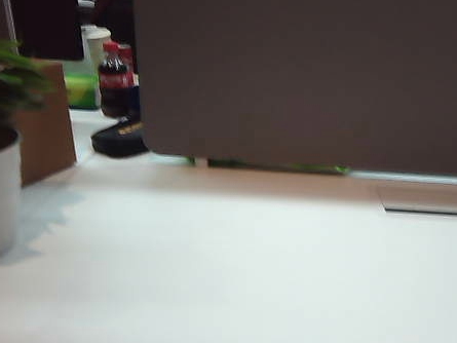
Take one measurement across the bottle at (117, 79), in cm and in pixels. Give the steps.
True size ≈ 6.8 cm
Endpoints: (99, 79), (130, 79)
Size in pixels = 130 − 99 = 31 px
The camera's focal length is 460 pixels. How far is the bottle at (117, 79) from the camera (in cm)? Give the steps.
Depth = focal length × true size / size in pixels = 460 × 6.8 / 31 = 100.9 cm
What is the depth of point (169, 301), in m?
0.509
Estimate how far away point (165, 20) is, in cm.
73.4
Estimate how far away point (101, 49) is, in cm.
114.1
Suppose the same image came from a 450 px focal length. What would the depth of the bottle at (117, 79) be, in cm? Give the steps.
Depth = focal length × true size / size in pixels = 450 × 6.8 / 31 = 98.7 cm
